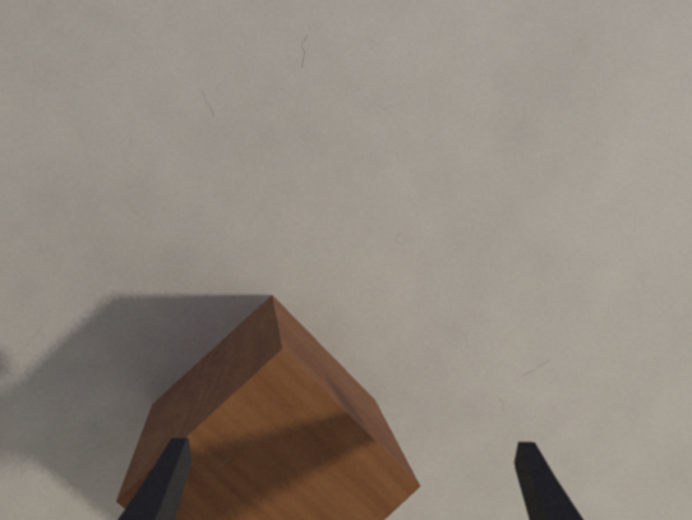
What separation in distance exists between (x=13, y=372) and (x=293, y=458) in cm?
10.8

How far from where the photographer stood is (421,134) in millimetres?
204

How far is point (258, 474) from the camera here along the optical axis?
15.4 cm

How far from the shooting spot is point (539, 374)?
0.756ft

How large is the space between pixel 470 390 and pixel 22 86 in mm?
192

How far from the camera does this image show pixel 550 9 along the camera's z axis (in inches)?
8.01

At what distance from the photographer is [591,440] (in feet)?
0.790

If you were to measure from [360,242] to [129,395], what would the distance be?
3.91 inches

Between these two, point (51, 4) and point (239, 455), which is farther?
point (51, 4)

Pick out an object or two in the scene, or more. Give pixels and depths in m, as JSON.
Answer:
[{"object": "block", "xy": [273, 449], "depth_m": 0.153}]

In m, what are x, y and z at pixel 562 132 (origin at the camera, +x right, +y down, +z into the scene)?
(0.082, -0.048, 0.213)

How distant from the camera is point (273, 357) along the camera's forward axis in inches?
5.84

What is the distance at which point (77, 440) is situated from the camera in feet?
0.665

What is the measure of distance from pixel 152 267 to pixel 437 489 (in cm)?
14.3

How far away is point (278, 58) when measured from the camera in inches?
7.50

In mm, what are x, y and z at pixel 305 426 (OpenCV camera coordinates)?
(-11, 45, 154)

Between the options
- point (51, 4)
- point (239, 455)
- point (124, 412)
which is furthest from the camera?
point (124, 412)

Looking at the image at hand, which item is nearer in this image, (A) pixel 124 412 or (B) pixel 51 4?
(B) pixel 51 4
